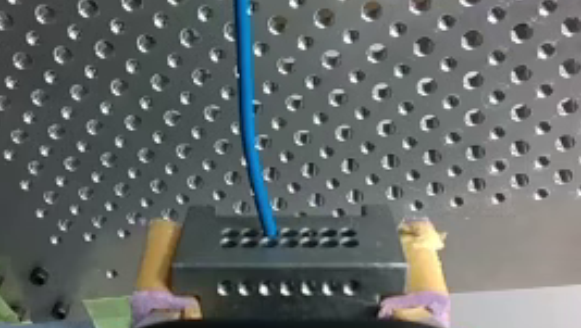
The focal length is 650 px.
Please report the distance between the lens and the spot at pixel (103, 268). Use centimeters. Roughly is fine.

approx. 38 centimeters

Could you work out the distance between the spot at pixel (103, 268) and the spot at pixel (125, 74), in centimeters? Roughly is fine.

approx. 13 centimeters

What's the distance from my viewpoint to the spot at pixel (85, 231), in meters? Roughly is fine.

approx. 0.36 meters

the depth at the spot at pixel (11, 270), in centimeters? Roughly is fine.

approx. 38 centimeters

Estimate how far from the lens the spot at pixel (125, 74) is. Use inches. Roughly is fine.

approx. 12 inches

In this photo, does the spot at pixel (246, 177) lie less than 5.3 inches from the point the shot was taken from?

no

